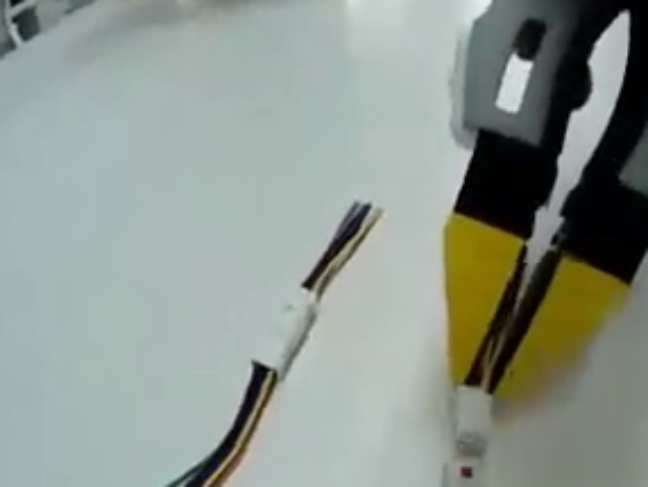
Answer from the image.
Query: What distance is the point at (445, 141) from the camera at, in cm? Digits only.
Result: 26.6
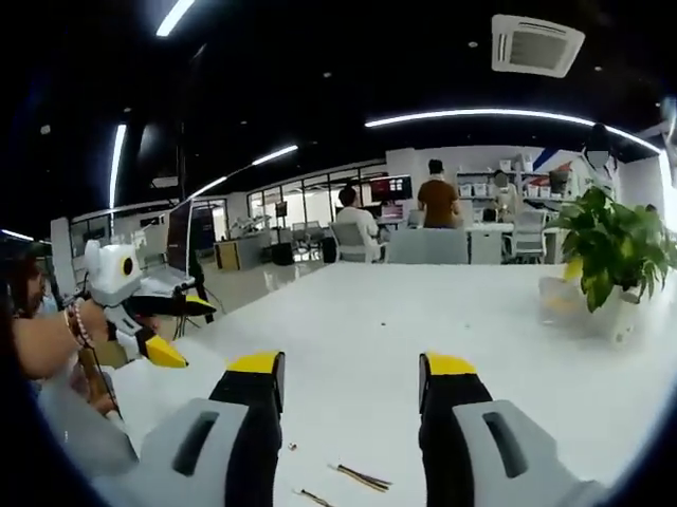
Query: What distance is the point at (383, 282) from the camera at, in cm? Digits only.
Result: 86.4
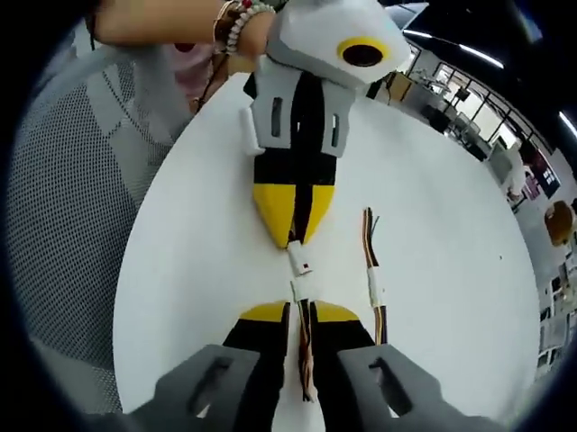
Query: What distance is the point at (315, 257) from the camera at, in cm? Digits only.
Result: 15.1
